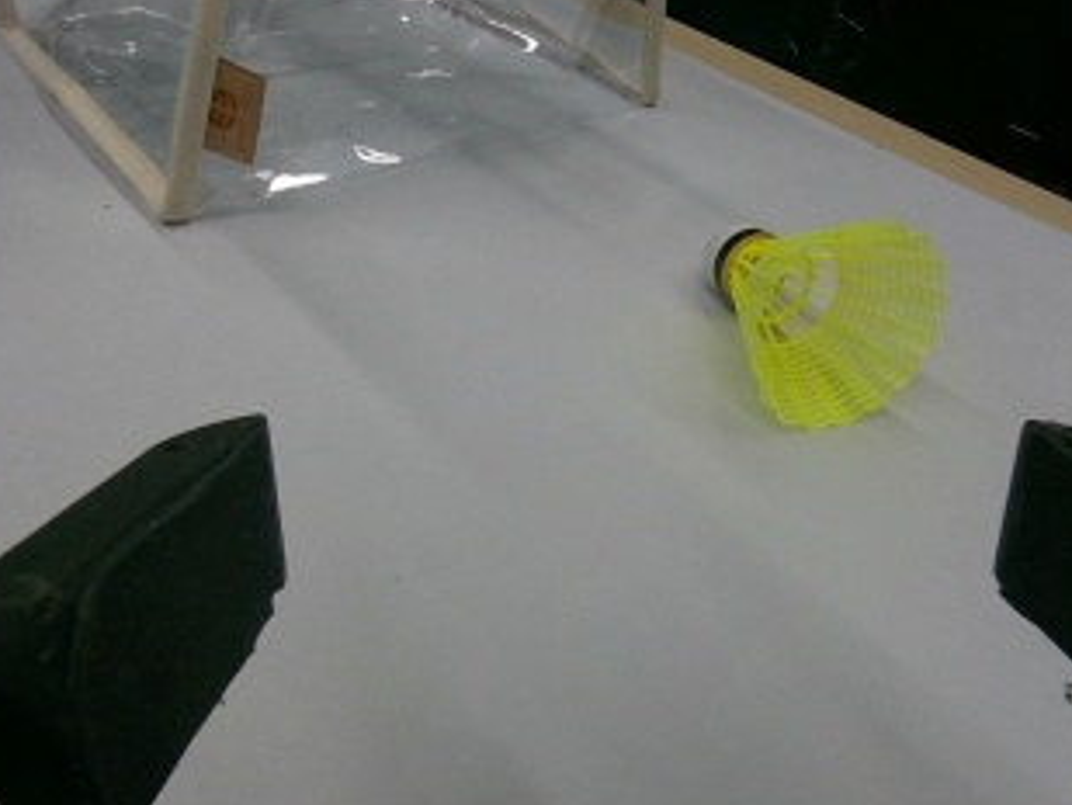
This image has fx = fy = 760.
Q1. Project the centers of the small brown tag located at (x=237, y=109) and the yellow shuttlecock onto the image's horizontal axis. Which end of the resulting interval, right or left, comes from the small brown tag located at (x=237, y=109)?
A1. left

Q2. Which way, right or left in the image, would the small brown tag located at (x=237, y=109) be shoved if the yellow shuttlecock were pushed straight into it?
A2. left

